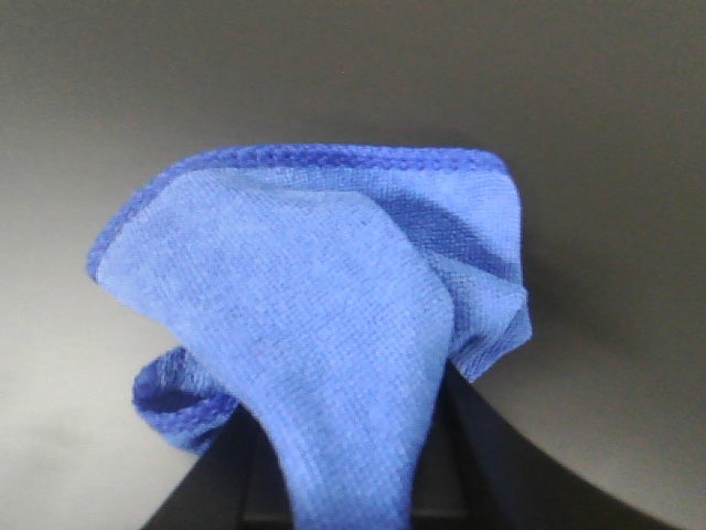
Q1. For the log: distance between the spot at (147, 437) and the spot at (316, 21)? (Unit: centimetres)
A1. 13.3 centimetres

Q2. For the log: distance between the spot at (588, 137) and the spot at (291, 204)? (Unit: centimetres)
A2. 9.3 centimetres

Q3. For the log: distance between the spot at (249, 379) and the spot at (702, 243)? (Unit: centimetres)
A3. 13.0 centimetres

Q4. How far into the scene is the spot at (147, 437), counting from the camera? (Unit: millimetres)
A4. 165 millimetres

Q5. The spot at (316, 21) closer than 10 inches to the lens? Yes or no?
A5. yes

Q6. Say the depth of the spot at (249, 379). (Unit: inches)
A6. 3.6 inches

